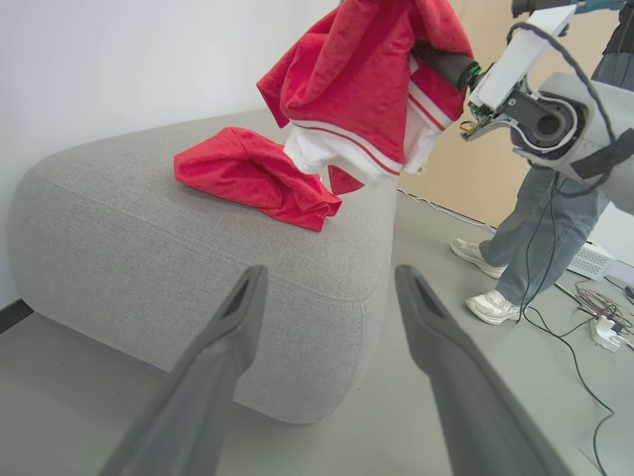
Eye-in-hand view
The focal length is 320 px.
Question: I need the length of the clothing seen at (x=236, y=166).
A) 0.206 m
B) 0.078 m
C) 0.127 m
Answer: A) 0.206 m

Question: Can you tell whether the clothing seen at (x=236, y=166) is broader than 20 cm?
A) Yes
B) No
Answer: B) No

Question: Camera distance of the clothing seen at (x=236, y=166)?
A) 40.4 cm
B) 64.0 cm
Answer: A) 40.4 cm

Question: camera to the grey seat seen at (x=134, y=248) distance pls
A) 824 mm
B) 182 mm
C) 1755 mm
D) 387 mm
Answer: D) 387 mm

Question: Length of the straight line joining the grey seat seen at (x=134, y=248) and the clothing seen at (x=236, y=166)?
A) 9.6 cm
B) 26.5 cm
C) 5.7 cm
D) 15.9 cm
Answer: D) 15.9 cm

